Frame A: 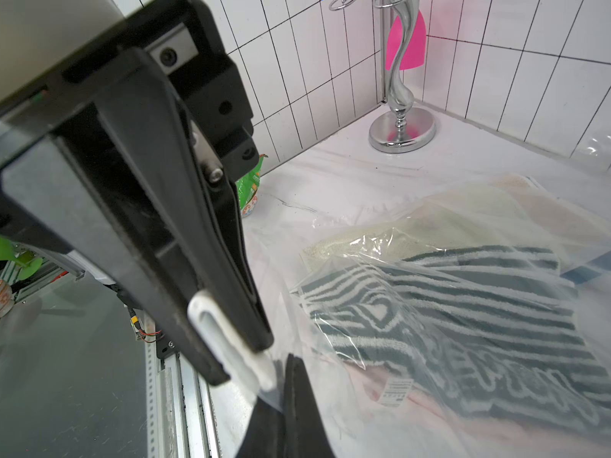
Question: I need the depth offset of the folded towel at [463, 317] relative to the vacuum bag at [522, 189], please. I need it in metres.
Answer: Looks like -0.11 m.

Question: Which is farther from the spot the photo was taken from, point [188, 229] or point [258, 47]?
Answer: The more distant is point [258, 47].

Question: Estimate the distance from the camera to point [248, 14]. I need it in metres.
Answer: 0.56 m or so.

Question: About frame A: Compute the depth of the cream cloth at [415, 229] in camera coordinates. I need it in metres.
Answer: 0.50 m, roughly.

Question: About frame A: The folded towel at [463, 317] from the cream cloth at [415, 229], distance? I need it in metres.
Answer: The distance is about 0.16 m.

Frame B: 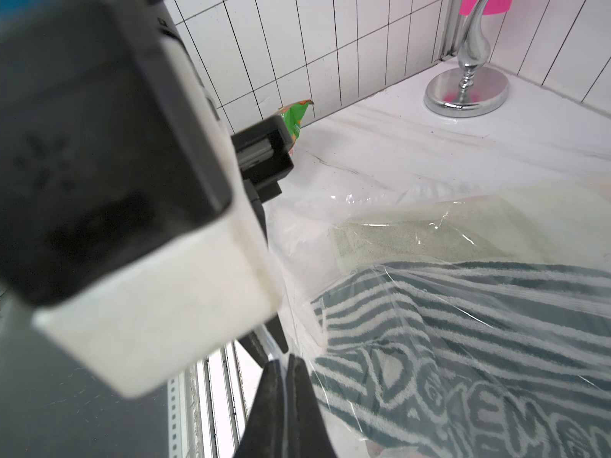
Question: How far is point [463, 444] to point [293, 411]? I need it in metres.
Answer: About 0.32 m, straight-line.

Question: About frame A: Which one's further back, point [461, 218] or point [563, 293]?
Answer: Point [461, 218], by depth.

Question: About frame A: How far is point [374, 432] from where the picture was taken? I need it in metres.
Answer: It's roughly 0.33 m from the lens.

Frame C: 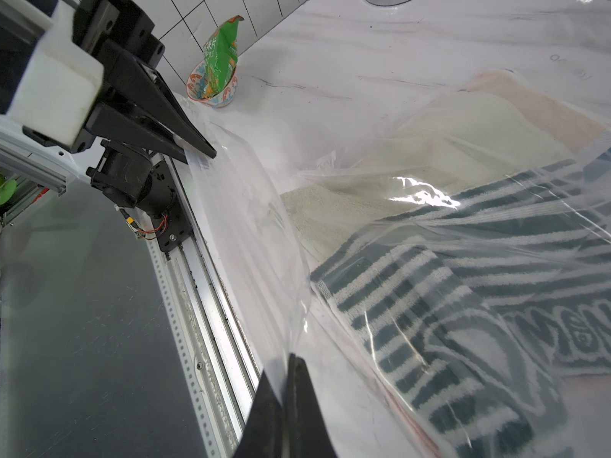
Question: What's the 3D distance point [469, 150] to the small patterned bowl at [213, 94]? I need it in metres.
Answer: Roughly 0.45 m.

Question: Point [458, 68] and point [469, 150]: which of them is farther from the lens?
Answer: Point [458, 68], it's more distant.

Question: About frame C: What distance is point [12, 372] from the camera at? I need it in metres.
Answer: It's 0.43 m away.

